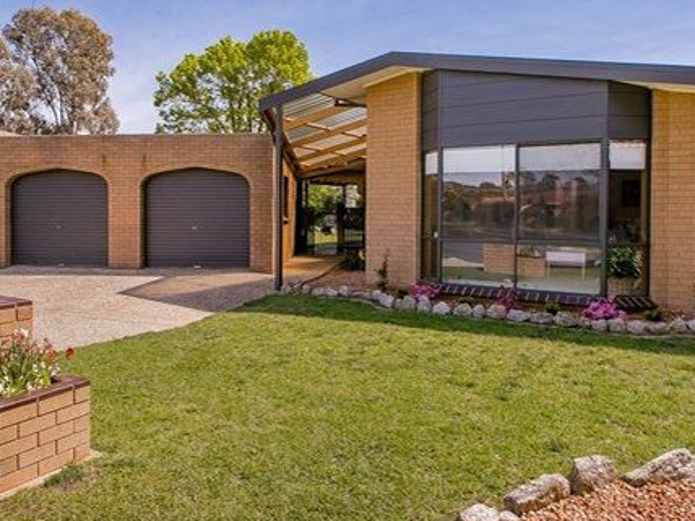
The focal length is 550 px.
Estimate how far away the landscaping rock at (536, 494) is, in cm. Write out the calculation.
Edge pixels: (505, 507), (568, 479)
Physical size ≈ 38.2 cm
Size in the image = √((568 − 505)² + (507 − 479)²) = 69 px
Distance = focal length × physical size / size in the image = 550 × 38.2 / 69 = 304.5 cm
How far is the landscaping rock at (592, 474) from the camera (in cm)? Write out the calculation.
Edge pixels: (568, 476), (616, 475)
Physical size ≈ 28.4 cm
Size in the image = √((616 − 568)² + (476 − 475)²) = 48 px
Distance = focal length × physical size / size in the image = 550 × 28.4 / 48 = 325.4 cm
